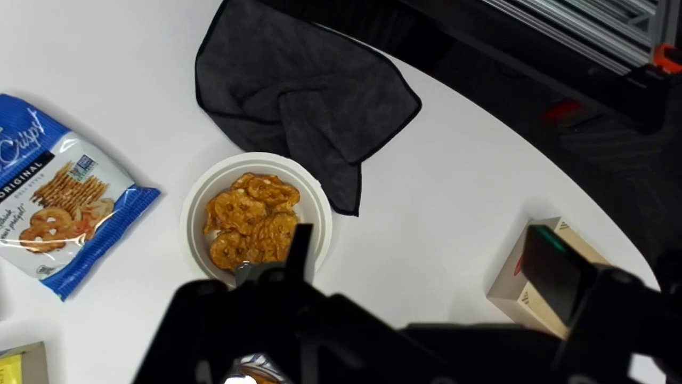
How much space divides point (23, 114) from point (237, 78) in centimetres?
21.0

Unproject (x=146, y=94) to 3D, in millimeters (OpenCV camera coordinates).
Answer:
(-227, -114, 450)

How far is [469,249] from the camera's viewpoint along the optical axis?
530 millimetres

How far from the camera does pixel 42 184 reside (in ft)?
1.221

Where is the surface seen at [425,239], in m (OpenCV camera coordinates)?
(0.107, 0.060, 0.515)

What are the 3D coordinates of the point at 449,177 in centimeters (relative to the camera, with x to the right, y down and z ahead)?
(14.6, -2.2, 54.0)

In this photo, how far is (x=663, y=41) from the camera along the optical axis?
1.615ft

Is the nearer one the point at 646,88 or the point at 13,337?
the point at 13,337

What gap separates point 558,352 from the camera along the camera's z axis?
3.03 inches

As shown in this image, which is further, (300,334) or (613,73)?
(613,73)

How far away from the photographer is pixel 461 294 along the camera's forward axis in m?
0.516

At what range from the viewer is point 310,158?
1.505 ft

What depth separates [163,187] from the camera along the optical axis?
0.439 meters

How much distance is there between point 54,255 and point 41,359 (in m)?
0.101

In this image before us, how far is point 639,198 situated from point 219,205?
174.0 cm

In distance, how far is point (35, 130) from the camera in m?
0.381

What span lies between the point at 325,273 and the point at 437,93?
0.977ft

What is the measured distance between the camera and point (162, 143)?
0.446 meters

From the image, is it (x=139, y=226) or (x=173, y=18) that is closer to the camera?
(x=139, y=226)

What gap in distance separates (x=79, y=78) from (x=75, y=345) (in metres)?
0.285

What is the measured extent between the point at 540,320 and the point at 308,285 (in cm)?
45.4

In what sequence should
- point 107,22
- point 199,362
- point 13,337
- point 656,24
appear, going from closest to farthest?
point 199,362 → point 13,337 → point 107,22 → point 656,24

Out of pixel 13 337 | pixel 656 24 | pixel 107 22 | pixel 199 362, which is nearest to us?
pixel 199 362
